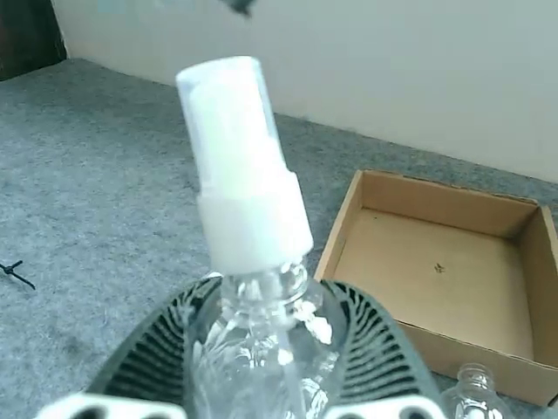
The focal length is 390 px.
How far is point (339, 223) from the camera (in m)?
0.293
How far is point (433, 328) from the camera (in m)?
0.272
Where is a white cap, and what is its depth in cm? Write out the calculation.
Location: (253, 213)
Endpoints: (215, 60), (266, 268)
Apparent size = sqrt((266 - 215)^2 + (268 - 60)^2) = 214 px
True size ≈ 4.5 cm
Depth = focal length * true size / apparent size = 390 * 4.5 / 214 = 8.2 cm
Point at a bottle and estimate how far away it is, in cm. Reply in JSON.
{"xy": [473, 399], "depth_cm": 20.5}
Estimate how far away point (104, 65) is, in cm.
65.4
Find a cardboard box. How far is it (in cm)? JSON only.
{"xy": [458, 261], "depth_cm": 32.2}
